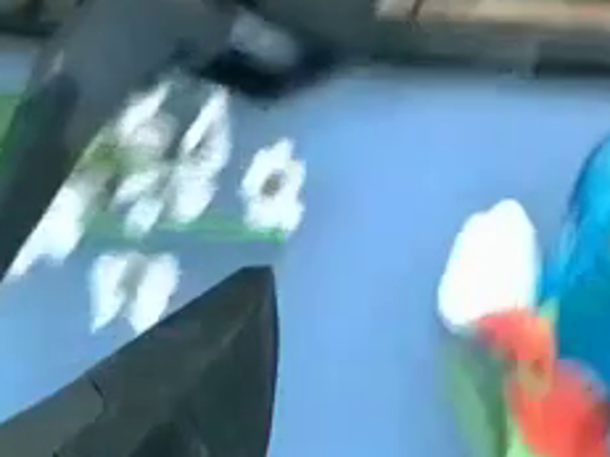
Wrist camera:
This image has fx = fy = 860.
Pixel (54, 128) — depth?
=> around 16.7cm
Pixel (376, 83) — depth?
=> around 37.4cm
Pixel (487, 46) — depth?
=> around 37.1cm
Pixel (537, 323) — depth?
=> around 28.9cm
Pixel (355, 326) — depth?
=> around 31.8cm
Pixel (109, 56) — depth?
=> around 16.9cm
